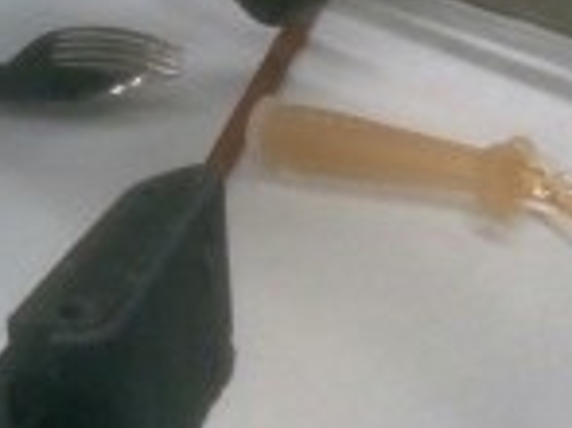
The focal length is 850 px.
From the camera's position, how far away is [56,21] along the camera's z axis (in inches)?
13.77

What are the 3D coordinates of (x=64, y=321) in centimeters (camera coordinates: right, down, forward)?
(-1.7, 0.8, 6.9)

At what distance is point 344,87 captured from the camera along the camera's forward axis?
270 millimetres

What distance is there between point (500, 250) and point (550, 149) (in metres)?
0.038

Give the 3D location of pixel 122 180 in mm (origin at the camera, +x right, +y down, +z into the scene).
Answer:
(-49, -11, 269)

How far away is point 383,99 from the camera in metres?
0.261

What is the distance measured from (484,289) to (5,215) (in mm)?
151

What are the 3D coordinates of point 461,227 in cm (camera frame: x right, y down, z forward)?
(4.6, 0.4, 21.7)

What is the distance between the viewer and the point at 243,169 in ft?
0.842

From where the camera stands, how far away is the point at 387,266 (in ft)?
0.707

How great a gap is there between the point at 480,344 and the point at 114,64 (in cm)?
16.6

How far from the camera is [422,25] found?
28.1 cm

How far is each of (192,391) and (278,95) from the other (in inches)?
7.80

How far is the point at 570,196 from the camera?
212mm

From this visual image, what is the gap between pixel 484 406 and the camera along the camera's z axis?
0.181 metres

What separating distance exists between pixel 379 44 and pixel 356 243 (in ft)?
0.286

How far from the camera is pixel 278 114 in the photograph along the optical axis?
250 mm
